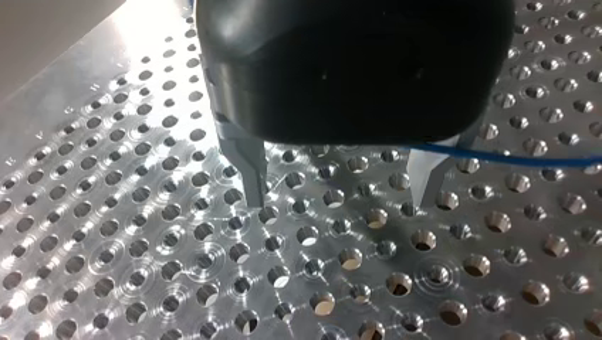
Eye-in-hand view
Query: Estimate how far from the lens the spot at pixel (564, 74) is. Round it. Use a full sentence.
Result: The depth of the spot at pixel (564, 74) is 20 cm.
Query: the depth at the spot at pixel (92, 126)? Round it. Use a full sentence.
Result: The spot at pixel (92, 126) has a depth from the camera of 23 cm.
Query: Depth to the spot at pixel (489, 191), please. Round it. Use a full sentence.
Result: The spot at pixel (489, 191) appears at a camera distance of 17 cm.
Query: Work out how far the spot at pixel (132, 149) is from the camera's viewpoint. Round it. Use a full sentence.
Result: Measured from the camera, the spot at pixel (132, 149) is 22 cm away.
